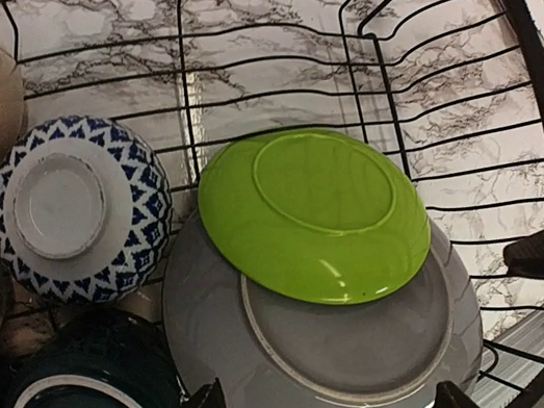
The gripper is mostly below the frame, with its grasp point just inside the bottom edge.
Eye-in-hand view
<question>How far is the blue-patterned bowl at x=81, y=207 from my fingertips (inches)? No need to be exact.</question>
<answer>5 in.</answer>
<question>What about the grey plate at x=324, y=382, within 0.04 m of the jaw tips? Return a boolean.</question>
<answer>False</answer>
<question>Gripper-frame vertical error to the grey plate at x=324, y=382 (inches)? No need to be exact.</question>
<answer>Down by 2 in.</answer>
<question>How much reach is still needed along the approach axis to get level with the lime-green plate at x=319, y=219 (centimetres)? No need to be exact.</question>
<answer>11 cm.</answer>
